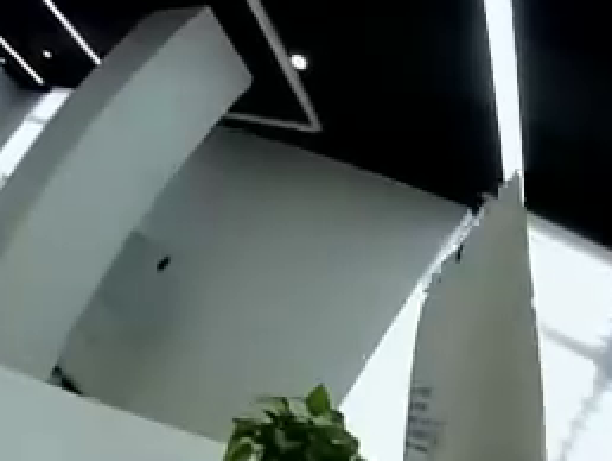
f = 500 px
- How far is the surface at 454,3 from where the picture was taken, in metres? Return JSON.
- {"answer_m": 2.27}
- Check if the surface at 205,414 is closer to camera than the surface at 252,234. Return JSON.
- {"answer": true}
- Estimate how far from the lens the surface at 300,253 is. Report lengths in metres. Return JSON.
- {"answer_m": 3.30}
